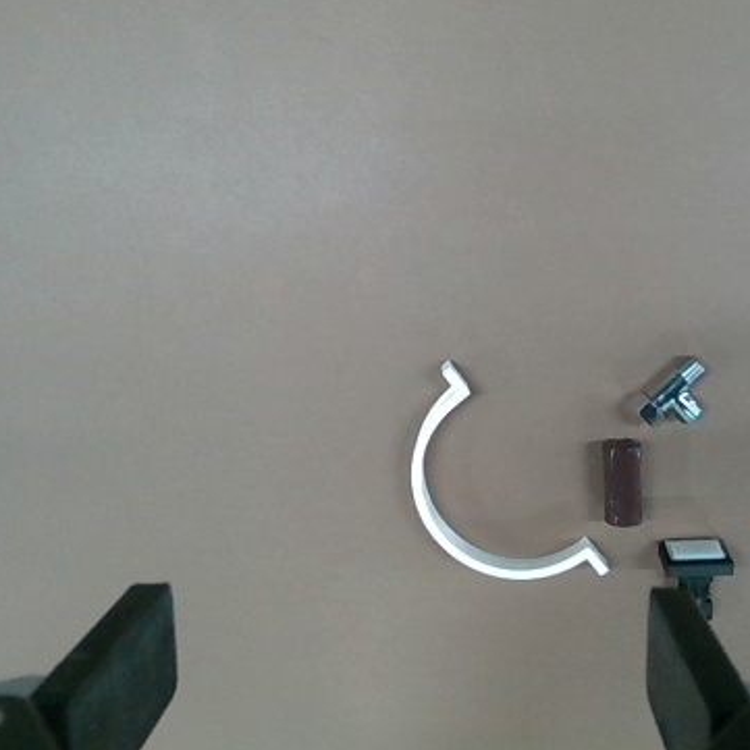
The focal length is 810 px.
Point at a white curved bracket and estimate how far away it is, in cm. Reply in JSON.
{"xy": [503, 568], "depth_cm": 61.4}
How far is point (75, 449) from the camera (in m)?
0.641
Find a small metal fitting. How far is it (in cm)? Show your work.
Position in the image: (670, 402)
Edges: (669, 420), (675, 360)
Apparent size = sqrt((675 - 669)**2 + (420 - 360)**2) = 60 px
Physical size ~ 4.6 cm
Distance = focal length * physical size / apparent size = 810 * 4.6 / 60 = 62.1 cm
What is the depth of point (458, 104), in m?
0.597
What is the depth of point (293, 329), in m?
0.622
